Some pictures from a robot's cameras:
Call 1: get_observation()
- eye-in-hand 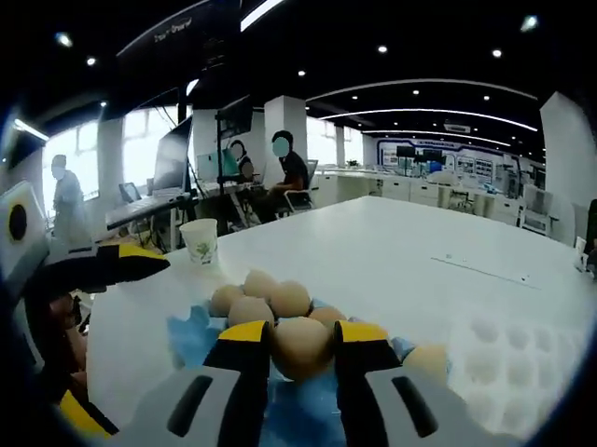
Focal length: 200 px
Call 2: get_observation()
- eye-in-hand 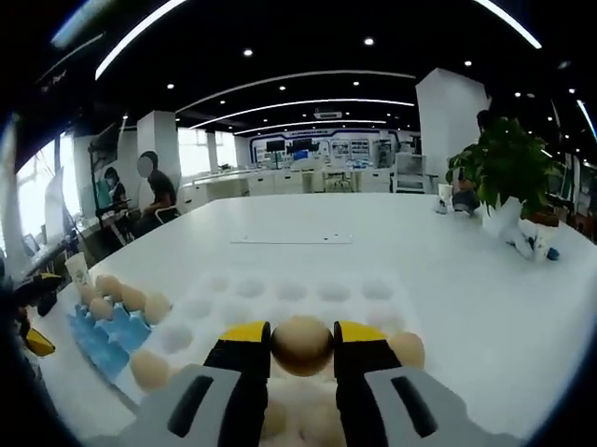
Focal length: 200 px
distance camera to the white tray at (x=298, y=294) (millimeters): 223
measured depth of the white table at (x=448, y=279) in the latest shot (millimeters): 251
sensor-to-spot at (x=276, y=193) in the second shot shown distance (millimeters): 2670
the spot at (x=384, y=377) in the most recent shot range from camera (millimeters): 48
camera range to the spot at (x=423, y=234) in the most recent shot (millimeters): 424
